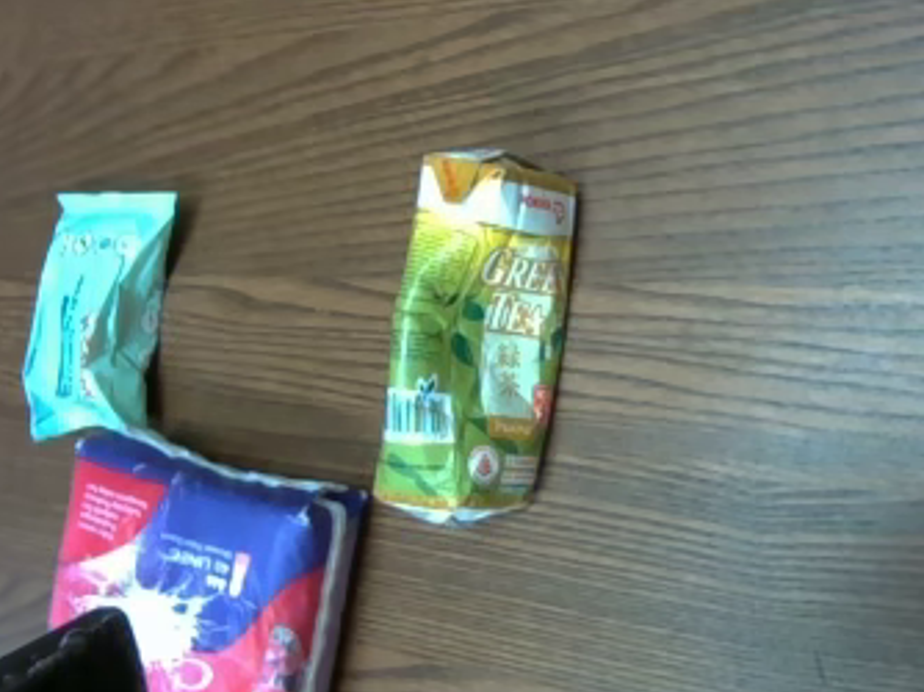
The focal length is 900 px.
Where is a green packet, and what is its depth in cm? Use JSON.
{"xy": [488, 256], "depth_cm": 33.0}
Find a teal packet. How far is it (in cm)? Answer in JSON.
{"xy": [95, 322], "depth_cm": 42.6}
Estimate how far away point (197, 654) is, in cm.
35.3
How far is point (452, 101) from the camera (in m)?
0.401
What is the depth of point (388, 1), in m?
0.419
